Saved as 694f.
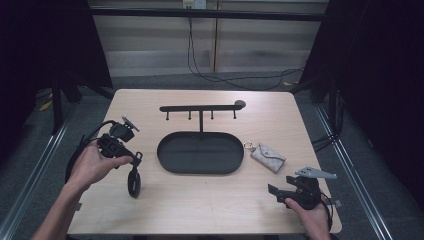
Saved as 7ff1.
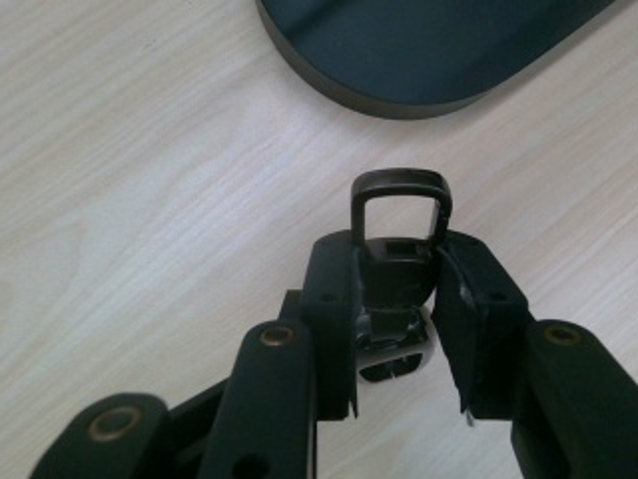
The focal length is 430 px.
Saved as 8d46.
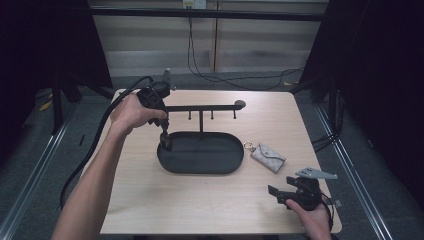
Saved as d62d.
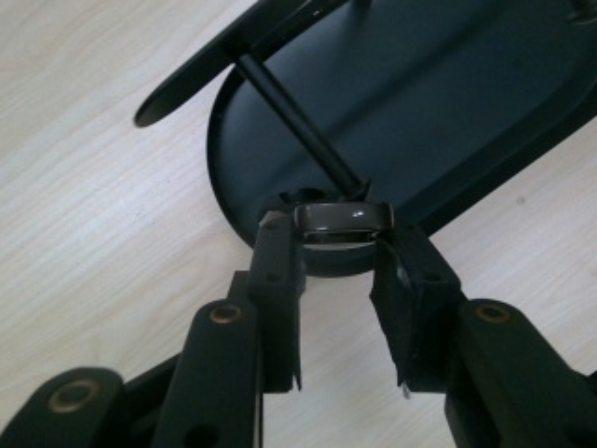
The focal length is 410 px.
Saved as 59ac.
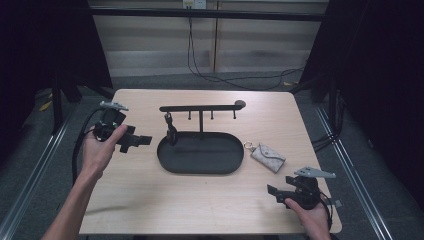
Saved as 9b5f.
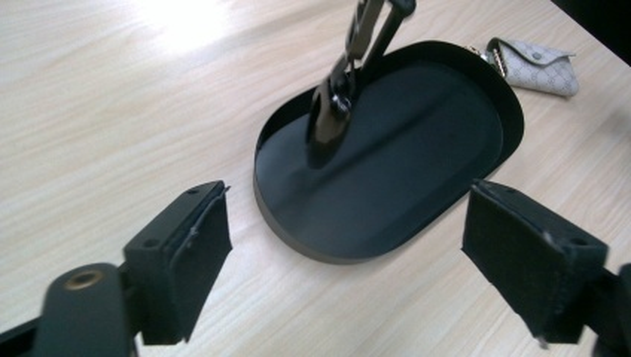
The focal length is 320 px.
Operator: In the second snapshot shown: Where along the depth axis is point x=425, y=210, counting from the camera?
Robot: about 218 mm
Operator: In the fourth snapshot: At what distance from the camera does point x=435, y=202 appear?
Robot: about 276 mm
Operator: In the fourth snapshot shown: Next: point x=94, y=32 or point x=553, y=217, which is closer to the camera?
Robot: point x=94, y=32
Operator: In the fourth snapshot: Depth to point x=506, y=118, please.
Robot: about 271 mm
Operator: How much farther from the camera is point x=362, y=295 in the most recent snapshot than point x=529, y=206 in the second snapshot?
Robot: 33 mm
